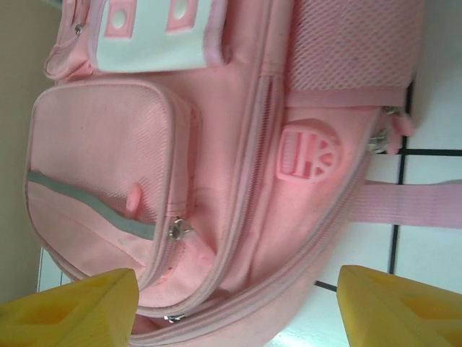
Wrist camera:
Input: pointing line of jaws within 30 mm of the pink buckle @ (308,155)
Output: no
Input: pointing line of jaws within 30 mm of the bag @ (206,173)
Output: yes
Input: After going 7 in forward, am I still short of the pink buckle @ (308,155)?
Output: no
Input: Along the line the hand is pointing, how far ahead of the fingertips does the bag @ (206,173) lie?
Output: About 9.1 cm.
